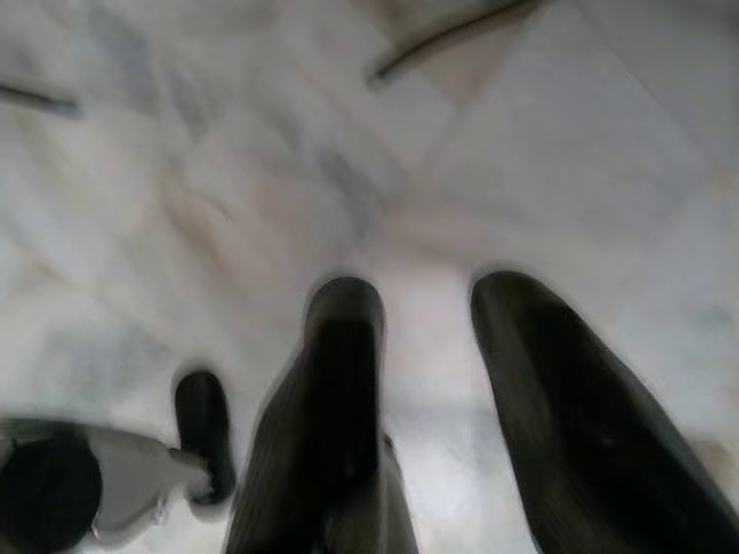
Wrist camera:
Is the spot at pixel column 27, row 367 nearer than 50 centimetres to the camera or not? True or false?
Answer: false
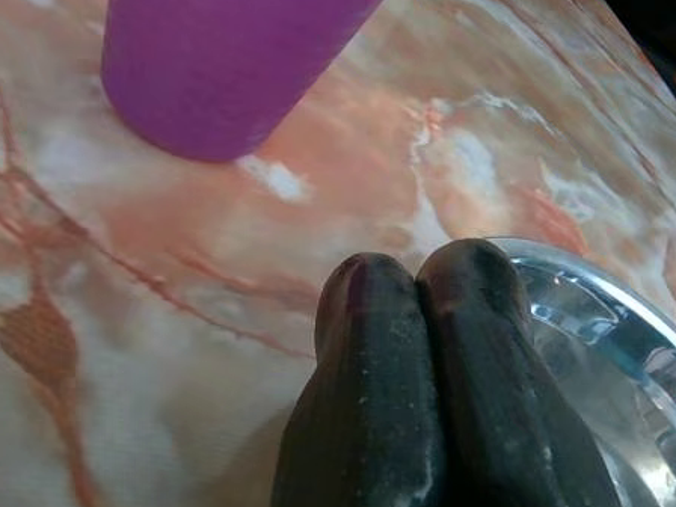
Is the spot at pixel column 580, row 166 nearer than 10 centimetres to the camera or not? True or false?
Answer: false
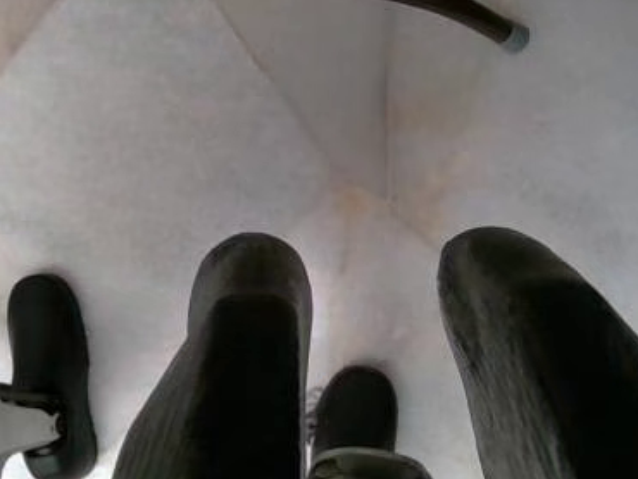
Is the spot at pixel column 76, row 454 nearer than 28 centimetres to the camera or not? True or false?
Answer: false
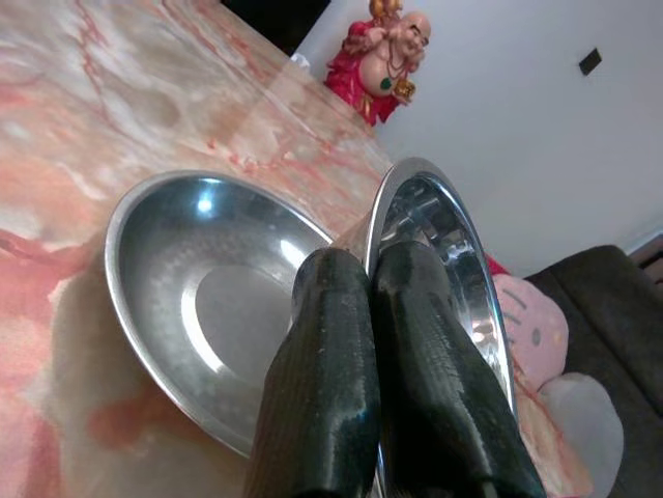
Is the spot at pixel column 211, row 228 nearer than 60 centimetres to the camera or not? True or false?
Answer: true
